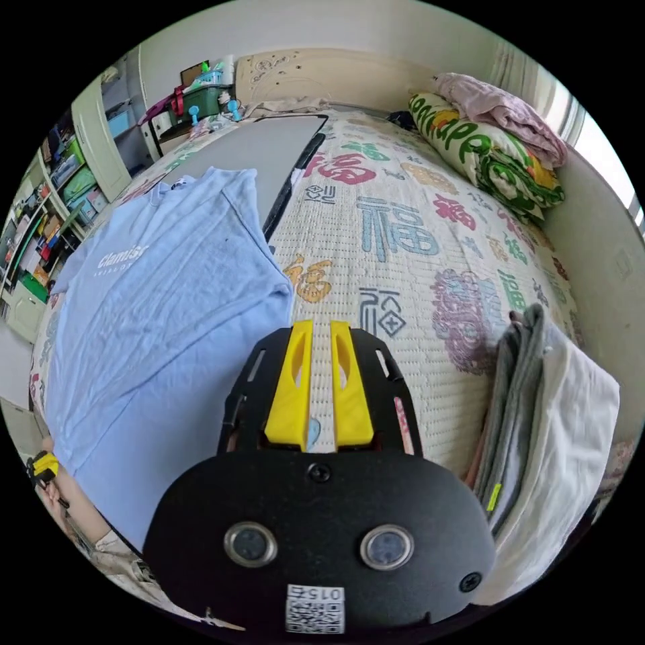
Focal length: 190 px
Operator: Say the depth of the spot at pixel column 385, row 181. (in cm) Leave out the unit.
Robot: 78.5
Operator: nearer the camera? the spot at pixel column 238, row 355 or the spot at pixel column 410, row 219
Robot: spot at pixel column 238, row 355
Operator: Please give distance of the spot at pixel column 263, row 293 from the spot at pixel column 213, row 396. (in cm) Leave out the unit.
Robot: 26.8
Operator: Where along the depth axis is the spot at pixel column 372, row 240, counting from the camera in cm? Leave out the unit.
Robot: 59.8
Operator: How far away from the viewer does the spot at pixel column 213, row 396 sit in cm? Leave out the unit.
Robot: 37.0
